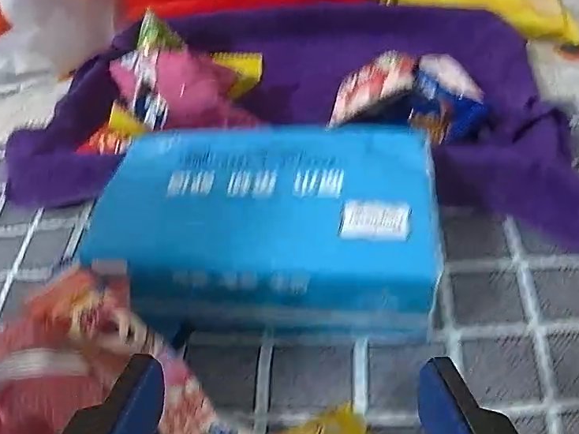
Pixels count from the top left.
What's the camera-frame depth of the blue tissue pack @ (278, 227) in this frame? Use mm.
193 mm
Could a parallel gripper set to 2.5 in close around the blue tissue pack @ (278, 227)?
nope
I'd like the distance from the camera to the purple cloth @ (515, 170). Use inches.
9.2 in
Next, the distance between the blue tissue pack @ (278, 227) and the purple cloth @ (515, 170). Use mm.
132 mm
